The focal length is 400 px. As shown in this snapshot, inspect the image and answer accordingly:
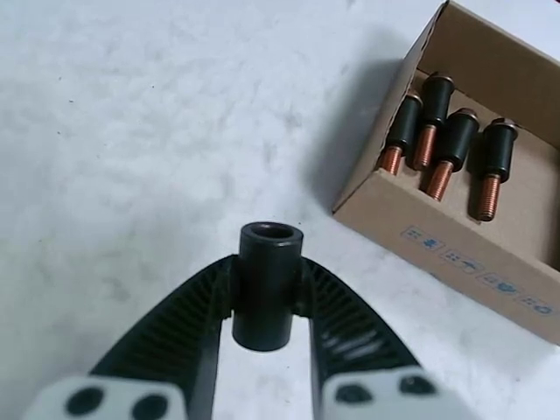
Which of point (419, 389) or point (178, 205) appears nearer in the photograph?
point (419, 389)

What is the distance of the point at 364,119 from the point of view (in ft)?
0.851

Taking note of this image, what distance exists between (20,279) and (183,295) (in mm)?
115

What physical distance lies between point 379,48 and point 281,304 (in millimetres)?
233

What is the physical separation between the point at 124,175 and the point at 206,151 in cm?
4.6

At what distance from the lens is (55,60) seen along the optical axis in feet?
0.773

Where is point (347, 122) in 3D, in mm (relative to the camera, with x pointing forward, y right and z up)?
(255, 46, 53)

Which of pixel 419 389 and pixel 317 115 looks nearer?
pixel 419 389

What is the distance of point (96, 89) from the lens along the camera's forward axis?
0.232 m

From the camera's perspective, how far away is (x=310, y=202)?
22.6cm

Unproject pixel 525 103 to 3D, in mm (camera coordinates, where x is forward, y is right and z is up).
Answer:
(256, 160, 64)

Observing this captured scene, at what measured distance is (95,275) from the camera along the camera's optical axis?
0.616 ft

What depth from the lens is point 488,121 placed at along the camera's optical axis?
26.6 cm

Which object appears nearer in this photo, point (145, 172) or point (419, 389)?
point (419, 389)

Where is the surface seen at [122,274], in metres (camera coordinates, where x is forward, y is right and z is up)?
(0.190, -0.074, -0.034)

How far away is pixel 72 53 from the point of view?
0.785ft

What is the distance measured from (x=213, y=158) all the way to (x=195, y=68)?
6.6cm

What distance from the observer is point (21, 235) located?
189 millimetres

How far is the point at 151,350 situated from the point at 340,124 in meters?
0.197

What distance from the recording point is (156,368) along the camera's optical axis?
0.084 meters

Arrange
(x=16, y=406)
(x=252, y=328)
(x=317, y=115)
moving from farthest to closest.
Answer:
(x=317, y=115) → (x=16, y=406) → (x=252, y=328)

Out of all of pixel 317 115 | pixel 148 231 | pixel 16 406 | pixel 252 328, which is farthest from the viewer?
pixel 317 115

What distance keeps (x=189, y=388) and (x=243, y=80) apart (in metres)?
0.209
